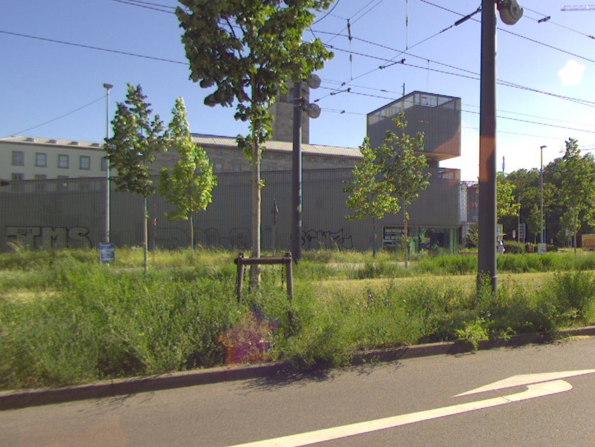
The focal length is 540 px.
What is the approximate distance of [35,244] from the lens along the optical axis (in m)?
35.7

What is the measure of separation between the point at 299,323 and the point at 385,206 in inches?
1168

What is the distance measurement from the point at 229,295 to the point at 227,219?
33.1 meters

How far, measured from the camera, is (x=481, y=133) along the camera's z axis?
32.8ft

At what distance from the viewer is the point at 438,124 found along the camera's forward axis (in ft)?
147

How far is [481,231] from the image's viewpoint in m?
9.95

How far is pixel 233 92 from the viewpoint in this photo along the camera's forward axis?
6788 mm

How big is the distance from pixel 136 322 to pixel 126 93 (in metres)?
12.8

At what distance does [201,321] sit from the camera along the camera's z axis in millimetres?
6109

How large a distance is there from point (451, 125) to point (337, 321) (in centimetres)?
4237

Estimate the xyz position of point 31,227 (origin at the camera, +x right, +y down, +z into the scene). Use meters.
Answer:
(-15.88, 0.28, 35.68)

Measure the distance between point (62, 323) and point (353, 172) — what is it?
105ft

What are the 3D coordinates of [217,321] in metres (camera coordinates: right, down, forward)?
(-0.87, 1.05, 6.20)

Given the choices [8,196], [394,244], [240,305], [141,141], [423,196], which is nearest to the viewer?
[240,305]

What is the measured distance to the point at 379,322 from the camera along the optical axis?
6.21 m

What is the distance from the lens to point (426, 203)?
44369 millimetres

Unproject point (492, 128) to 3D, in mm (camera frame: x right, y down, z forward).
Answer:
(3781, -1775, 10050)

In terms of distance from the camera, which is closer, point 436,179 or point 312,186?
point 312,186

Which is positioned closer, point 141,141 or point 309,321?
point 309,321

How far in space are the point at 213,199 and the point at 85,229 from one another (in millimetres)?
8090

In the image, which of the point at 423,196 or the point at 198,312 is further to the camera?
the point at 423,196

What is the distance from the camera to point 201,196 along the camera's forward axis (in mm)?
31935

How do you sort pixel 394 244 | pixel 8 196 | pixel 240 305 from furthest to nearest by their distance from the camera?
pixel 394 244, pixel 8 196, pixel 240 305
